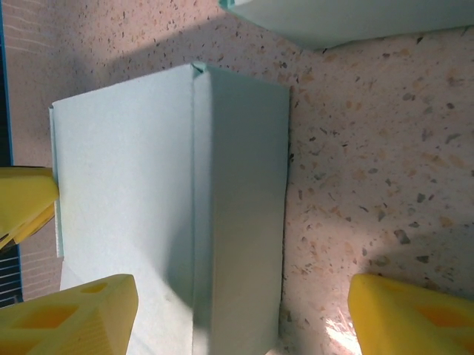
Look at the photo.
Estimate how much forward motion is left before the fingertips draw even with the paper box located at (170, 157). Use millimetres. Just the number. 16
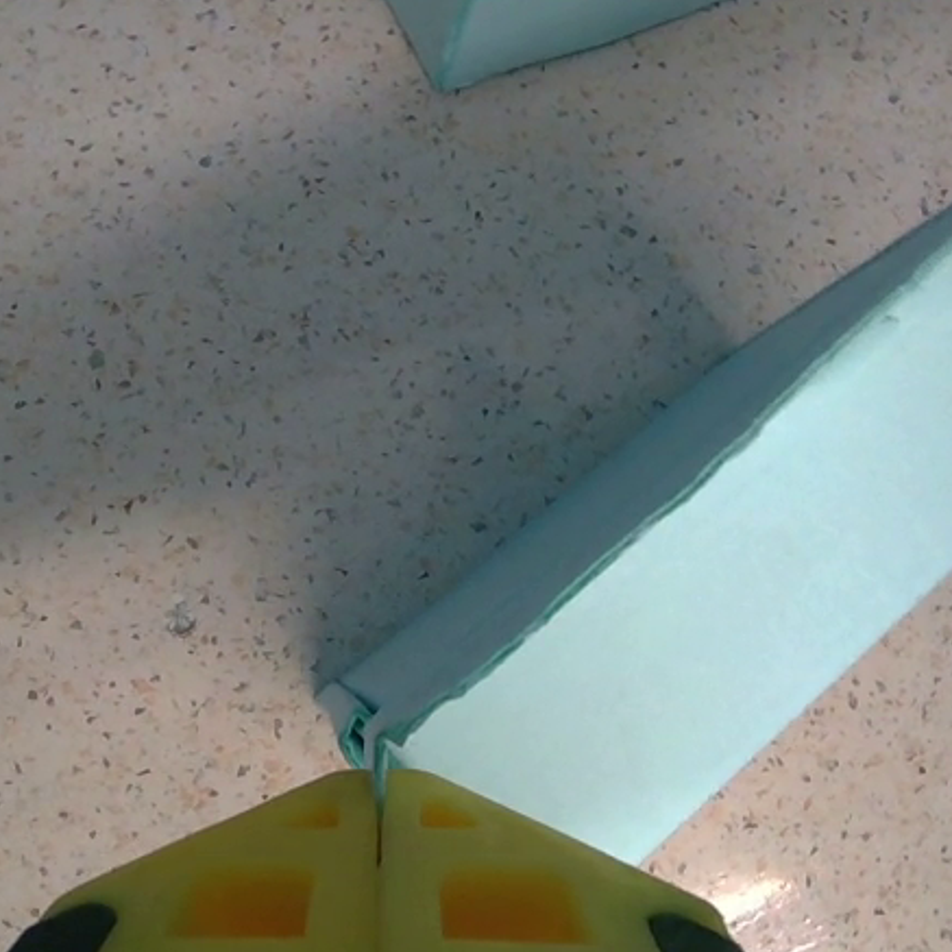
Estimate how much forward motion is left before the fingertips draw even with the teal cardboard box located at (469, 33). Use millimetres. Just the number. 182
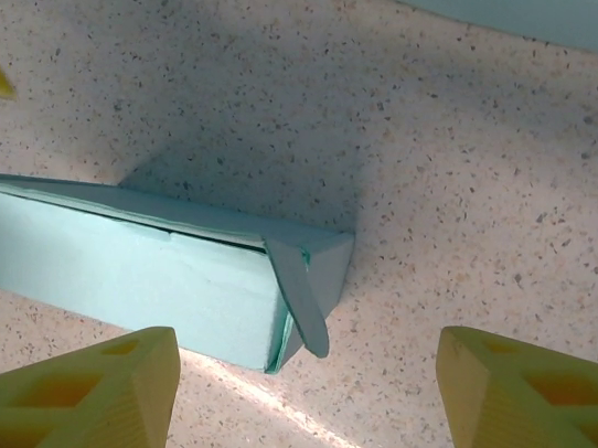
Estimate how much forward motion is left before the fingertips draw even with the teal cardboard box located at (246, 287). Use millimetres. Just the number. 43
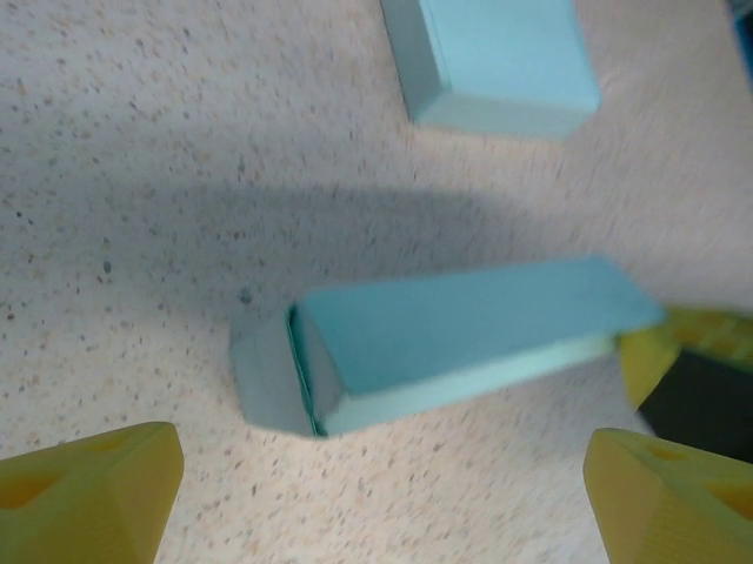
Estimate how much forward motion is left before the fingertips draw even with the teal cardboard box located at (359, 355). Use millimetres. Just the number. 39
